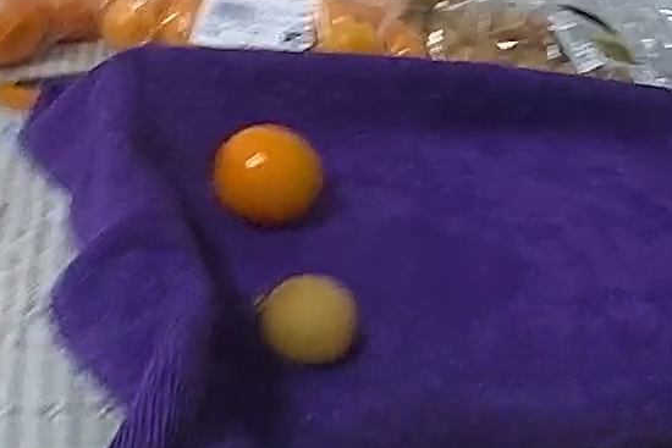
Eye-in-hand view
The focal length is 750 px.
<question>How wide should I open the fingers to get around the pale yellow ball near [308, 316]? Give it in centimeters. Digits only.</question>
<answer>2.6</answer>
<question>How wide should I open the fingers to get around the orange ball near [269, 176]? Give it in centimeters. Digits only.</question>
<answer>3.6</answer>
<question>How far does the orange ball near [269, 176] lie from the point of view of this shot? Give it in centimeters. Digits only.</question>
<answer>23.1</answer>
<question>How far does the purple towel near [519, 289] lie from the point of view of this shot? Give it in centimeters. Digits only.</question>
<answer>25.1</answer>
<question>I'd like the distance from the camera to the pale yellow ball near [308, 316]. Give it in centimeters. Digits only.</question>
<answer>19.2</answer>
